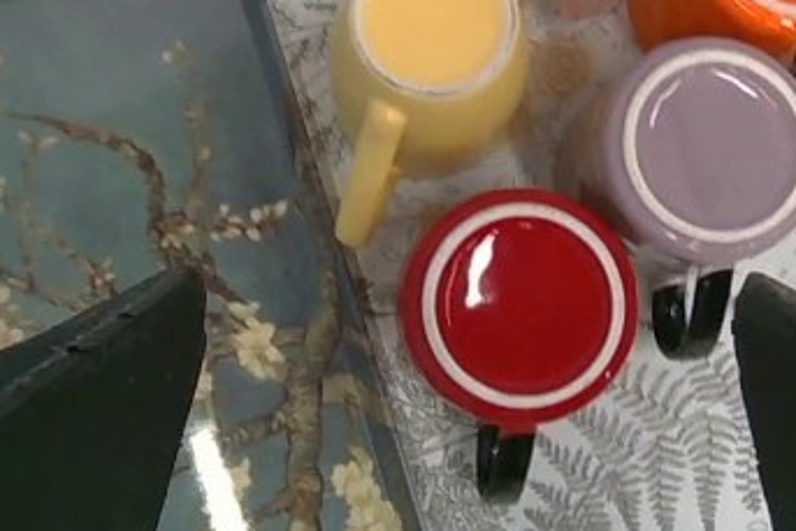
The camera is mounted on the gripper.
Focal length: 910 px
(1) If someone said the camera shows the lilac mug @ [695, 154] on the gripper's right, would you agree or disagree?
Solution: agree
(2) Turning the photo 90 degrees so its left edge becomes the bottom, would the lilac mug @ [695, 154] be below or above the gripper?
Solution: above
